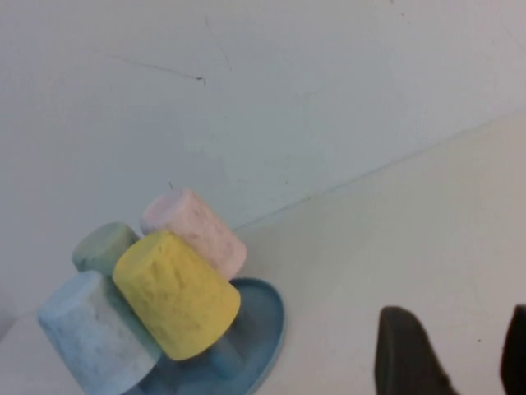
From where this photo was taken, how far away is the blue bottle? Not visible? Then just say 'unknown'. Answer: unknown
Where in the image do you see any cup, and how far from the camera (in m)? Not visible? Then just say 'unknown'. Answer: 177,295, 0.377 meters
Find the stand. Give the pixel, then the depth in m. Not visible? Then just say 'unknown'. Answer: 270,316, 0.470 meters
